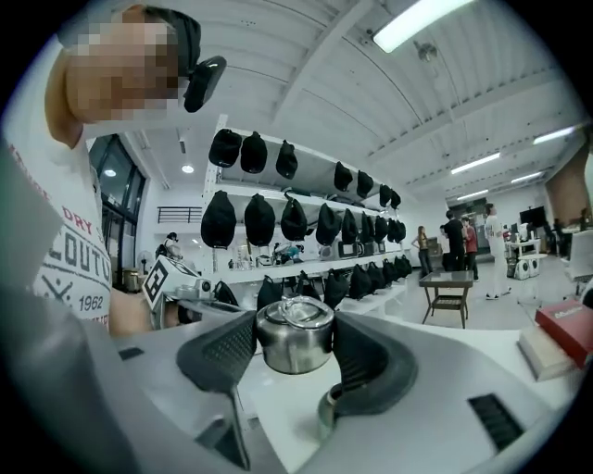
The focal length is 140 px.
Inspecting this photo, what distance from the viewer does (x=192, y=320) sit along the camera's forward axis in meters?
0.141

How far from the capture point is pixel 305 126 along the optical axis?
5.583ft

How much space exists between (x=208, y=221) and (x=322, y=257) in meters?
1.008

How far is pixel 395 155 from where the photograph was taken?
2.245m

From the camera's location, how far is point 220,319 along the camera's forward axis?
8.5cm

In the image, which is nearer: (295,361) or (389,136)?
(295,361)

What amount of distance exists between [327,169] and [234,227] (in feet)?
3.283

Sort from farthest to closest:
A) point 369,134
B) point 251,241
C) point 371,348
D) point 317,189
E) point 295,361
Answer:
1. point 369,134
2. point 317,189
3. point 251,241
4. point 295,361
5. point 371,348

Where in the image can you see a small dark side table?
(450, 284)

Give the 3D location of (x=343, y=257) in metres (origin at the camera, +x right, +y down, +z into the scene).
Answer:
(0.401, 0.125, 1.168)

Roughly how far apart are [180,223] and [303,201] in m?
6.504

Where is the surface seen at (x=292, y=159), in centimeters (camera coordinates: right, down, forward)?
(-2.7, -51.6, 78.6)

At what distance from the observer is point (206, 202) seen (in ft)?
1.835

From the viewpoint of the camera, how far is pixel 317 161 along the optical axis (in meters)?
1.049

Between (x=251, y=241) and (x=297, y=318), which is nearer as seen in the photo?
(x=297, y=318)

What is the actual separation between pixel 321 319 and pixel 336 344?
1.10 inches

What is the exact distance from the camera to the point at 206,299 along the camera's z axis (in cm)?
20.0

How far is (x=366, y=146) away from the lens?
6.872ft
